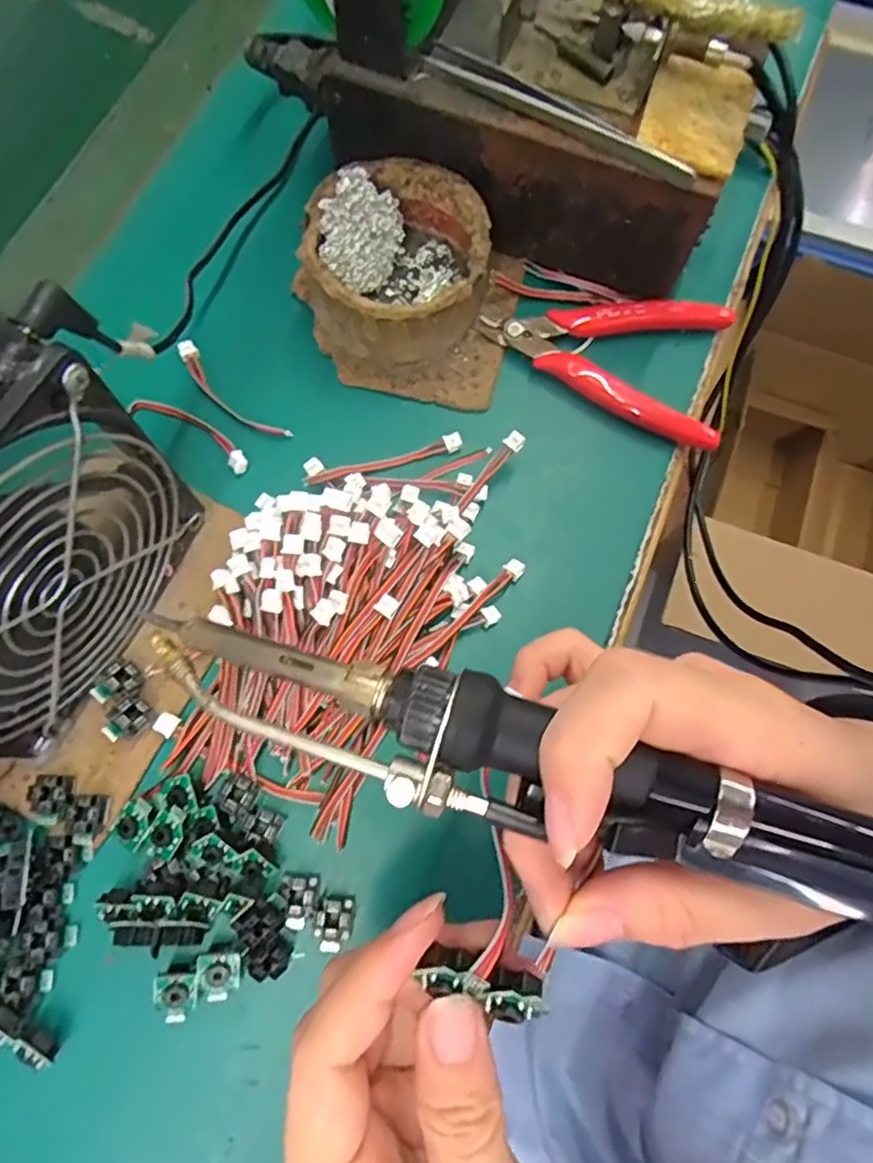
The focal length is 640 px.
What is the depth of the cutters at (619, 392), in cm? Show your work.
Endpoints: (479, 319), (717, 446)
True size ~ 13.3 cm
Size in pixels = sqrt((717 - 479)**2 + (446 - 319)**2) = 270 px
Distance = focal length * true size / size in pixels = 640 * 13.3 / 270 = 31.5 cm
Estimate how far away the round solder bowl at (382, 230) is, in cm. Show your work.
Endpoints: (299, 245), (491, 245)
True size ~ 9.0 cm
Size in pixels = 491 - 299 = 192 px
Distance = focal length * true size / size in pixels = 640 * 9.0 / 192 = 30.0 cm
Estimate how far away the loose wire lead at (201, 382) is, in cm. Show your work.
Endpoints: (178, 342), (284, 438)
True size ~ 6.8 cm
Size in pixels = sqrt((284 - 178)**2 + (438 - 342)**2) = 143 px
Distance = focal length * true size / size in pixels = 640 * 6.8 / 143 = 30.4 cm
